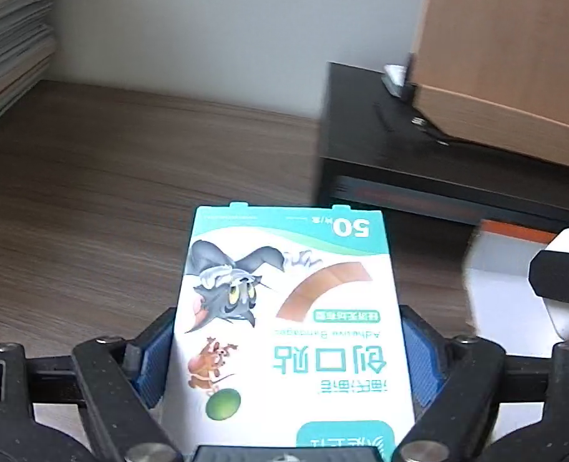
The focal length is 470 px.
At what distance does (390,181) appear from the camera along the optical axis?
32.1 cm

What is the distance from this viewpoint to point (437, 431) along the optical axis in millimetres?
68

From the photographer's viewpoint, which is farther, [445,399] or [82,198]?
[82,198]

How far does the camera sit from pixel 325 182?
1.070 feet

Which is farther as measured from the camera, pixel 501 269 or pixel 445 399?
pixel 501 269

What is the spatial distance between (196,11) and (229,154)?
17.4 cm

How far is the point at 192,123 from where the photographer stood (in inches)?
18.71

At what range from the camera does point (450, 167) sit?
0.333 m

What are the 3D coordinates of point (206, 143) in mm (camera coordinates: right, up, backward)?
(-77, 87, -451)

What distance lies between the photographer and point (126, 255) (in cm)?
32.4

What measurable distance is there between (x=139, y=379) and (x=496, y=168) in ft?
1.079

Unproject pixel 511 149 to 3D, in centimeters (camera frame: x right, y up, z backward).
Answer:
(19.0, 6.7, -35.2)

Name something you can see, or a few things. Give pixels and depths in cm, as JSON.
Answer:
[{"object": "desk", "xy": [42, 184], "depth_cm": 36.7}, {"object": "bandage box", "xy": [292, 321], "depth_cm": 13.3}]

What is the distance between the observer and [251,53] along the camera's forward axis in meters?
0.490

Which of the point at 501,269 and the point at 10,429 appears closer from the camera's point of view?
the point at 10,429

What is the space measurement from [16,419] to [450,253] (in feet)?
1.192

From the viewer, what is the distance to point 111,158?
0.409 meters

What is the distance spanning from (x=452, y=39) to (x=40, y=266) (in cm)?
35.7
